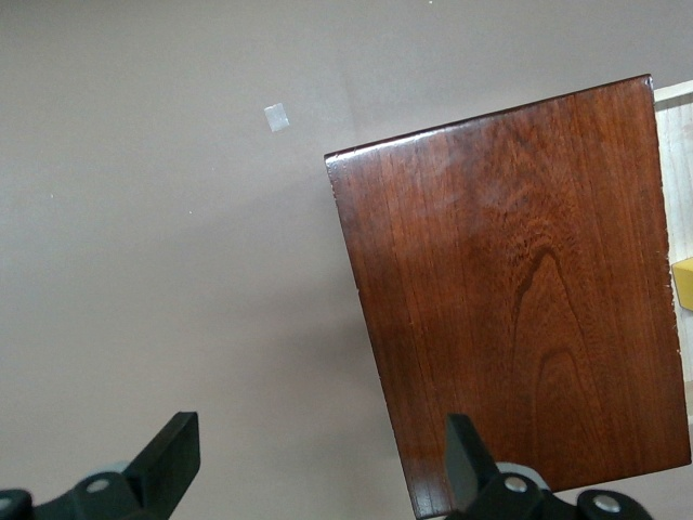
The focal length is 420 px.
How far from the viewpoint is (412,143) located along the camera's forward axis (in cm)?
32.7

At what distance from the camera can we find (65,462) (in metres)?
0.620

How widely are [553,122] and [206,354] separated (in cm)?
50.2

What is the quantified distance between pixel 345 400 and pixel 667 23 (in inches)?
24.39

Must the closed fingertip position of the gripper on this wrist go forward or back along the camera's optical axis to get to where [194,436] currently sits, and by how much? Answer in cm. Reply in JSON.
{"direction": "back", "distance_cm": 1.9}

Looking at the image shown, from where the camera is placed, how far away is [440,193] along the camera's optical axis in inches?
13.10

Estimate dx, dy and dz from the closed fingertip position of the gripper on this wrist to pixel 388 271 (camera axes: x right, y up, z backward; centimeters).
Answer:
(4.2, 5.7, -18.1)

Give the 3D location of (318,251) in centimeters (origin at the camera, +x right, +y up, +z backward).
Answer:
(-4.1, 1.7, -55.5)

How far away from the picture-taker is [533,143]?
325mm

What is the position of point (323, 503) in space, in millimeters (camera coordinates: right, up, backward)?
(-40, -358, -625)

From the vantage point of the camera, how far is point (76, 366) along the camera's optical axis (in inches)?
23.28

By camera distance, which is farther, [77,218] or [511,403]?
[77,218]

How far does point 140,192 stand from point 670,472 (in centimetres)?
84.1

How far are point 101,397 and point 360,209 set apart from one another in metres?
0.508

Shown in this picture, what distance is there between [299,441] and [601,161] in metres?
0.515

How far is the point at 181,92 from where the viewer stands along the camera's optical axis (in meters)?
0.519

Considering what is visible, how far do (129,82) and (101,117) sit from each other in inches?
2.26

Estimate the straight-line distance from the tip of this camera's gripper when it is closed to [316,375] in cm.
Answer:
43.4

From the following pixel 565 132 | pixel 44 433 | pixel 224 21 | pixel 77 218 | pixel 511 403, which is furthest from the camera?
pixel 44 433

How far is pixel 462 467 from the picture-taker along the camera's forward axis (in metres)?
0.125

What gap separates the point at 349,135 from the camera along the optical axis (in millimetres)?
527

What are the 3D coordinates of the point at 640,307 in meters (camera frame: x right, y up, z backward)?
(0.242, -0.035, -0.347)

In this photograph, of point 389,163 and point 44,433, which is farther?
point 44,433

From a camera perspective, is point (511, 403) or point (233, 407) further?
point (233, 407)

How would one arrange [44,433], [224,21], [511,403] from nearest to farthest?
1. [511,403]
2. [224,21]
3. [44,433]

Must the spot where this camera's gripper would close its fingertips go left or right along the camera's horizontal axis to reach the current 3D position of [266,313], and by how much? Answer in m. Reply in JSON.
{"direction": "left", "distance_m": 0.103}

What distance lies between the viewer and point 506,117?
322 millimetres
